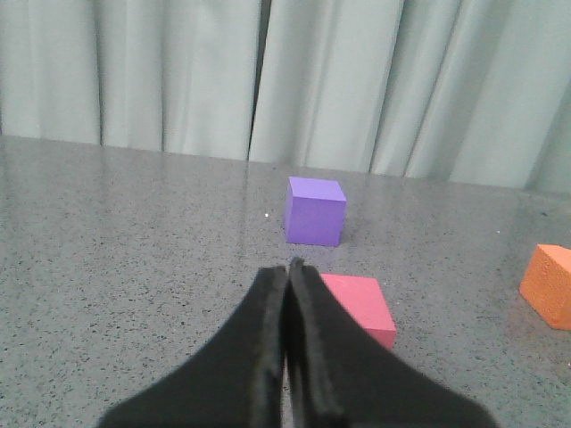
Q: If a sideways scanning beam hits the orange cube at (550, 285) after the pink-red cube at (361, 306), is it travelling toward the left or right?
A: Right
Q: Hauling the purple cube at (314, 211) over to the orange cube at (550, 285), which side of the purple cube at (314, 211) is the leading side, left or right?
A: Right
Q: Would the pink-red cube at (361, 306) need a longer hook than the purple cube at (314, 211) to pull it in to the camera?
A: No
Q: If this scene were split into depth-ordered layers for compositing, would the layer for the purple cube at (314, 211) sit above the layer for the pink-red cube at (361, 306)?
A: No
